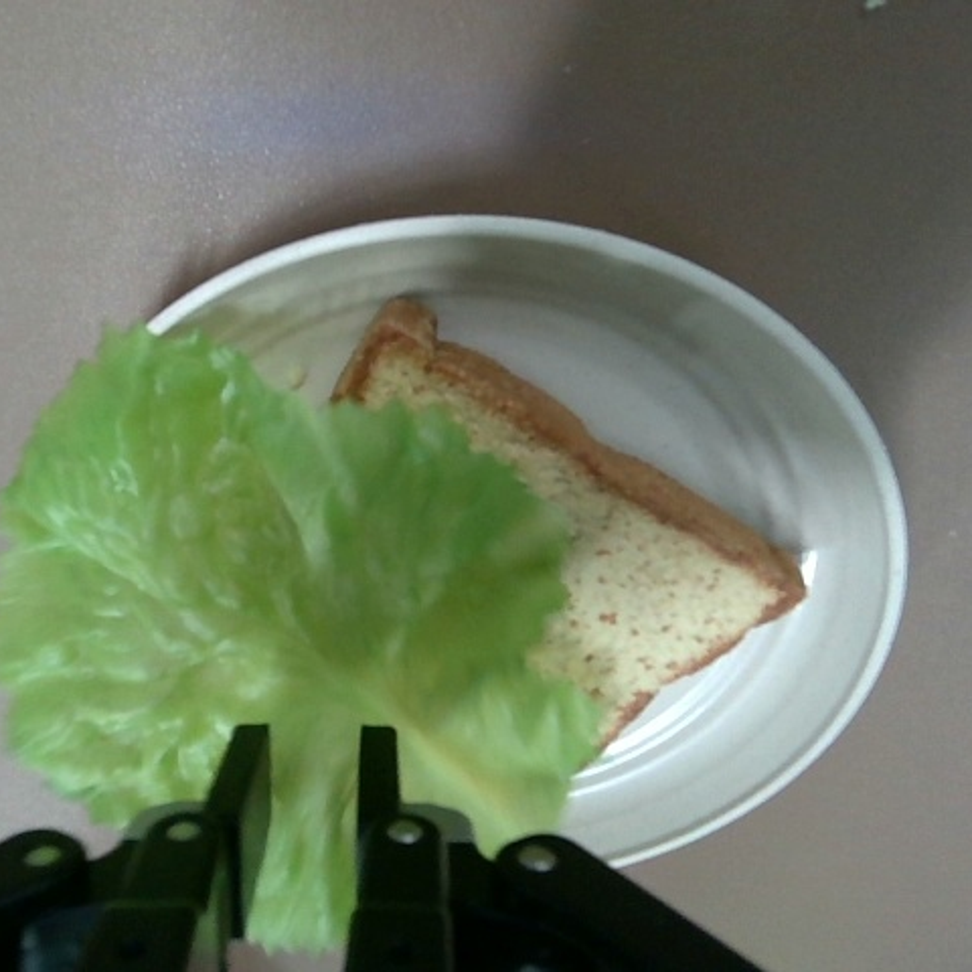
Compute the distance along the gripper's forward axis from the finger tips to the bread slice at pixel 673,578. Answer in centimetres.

2.1 centimetres

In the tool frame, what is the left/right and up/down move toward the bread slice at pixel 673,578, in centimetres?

Right by 8.1 centimetres; up by 3.7 centimetres

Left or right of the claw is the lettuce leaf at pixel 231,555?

Left

